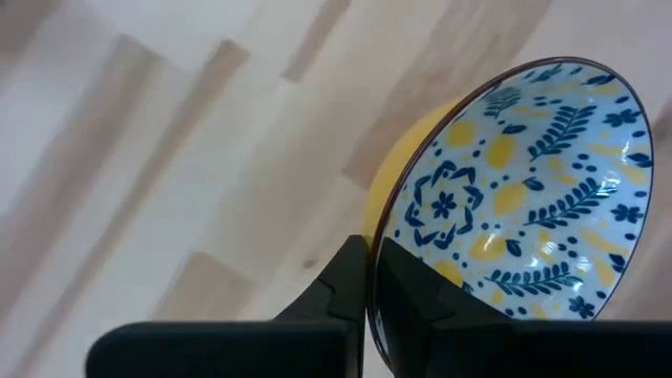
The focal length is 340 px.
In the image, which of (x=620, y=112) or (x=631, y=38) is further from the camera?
(x=631, y=38)

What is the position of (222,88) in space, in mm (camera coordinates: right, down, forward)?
(-58, -53, 171)

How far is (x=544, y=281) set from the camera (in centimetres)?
15.0

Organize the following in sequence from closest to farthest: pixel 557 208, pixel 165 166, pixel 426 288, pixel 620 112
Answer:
pixel 426 288 < pixel 620 112 < pixel 557 208 < pixel 165 166

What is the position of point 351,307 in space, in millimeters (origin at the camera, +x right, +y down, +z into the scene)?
(3, 21, 63)

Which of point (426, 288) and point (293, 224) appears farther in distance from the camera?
point (293, 224)

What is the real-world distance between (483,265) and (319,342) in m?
0.142

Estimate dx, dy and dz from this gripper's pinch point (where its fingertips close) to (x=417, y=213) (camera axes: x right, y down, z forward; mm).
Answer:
(24, -10, 36)

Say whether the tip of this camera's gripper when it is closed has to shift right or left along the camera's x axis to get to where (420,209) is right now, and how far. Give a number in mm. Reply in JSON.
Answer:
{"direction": "right", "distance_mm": 25}

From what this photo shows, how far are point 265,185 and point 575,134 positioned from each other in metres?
0.141

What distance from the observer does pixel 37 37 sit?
0.535 ft

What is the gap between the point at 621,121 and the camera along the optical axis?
0.418ft

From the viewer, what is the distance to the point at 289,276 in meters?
0.179

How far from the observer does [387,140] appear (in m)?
0.178

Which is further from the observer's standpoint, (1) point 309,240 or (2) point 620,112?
(1) point 309,240

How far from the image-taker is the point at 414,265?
82 mm

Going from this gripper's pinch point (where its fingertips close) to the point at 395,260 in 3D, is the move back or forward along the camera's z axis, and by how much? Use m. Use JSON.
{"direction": "back", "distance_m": 0.023}

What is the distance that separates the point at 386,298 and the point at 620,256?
11.7 centimetres

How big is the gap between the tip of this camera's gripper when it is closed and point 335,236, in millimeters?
71

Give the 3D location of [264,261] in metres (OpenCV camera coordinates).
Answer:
(-0.038, 0.036, 0.178)

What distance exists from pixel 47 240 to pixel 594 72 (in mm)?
248

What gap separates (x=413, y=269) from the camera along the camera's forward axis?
0.080 metres

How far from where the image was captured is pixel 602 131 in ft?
0.434

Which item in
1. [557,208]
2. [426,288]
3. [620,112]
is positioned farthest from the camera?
[557,208]

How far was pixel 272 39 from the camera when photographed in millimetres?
171

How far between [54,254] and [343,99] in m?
0.167

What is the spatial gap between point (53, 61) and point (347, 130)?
0.148 meters
